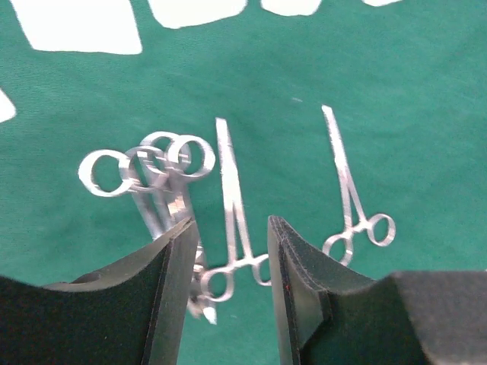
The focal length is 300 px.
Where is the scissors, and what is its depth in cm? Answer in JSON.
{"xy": [230, 184], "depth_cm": 20.0}
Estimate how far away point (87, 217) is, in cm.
17.9
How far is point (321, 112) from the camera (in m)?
0.207
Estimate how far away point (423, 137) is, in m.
0.239
